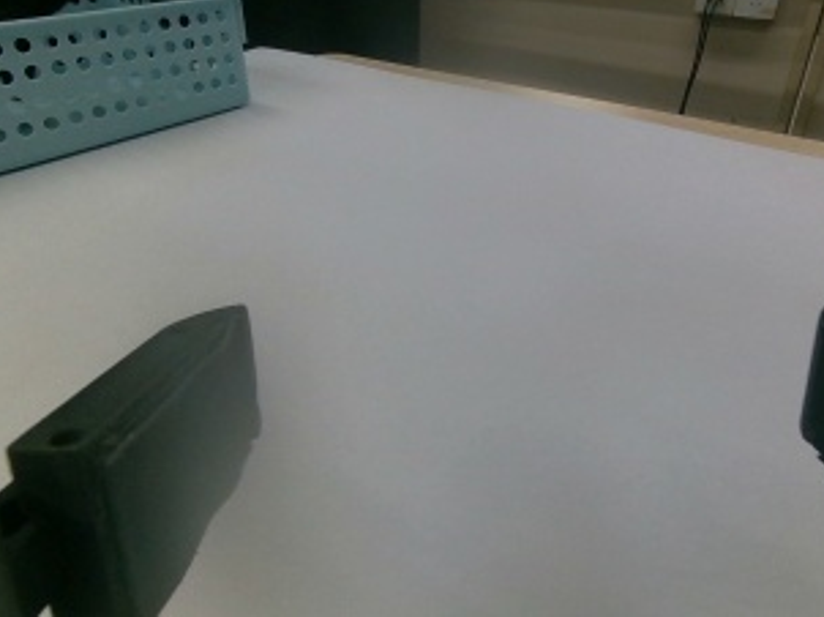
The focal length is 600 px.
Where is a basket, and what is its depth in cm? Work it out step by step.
Pixel: (34, 91)
Opposite edges: (48, 18), (83, 147)
Size in the image = √((83 − 48)² + (147 − 18)²) = 134 px
Actual size ≈ 7.8 cm
Distance from the camera = focal length × actual size / size in the image = 600 × 7.8 / 134 = 34.9 cm
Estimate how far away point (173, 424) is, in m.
0.068
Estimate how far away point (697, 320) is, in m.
0.241
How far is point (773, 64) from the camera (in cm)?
131.0
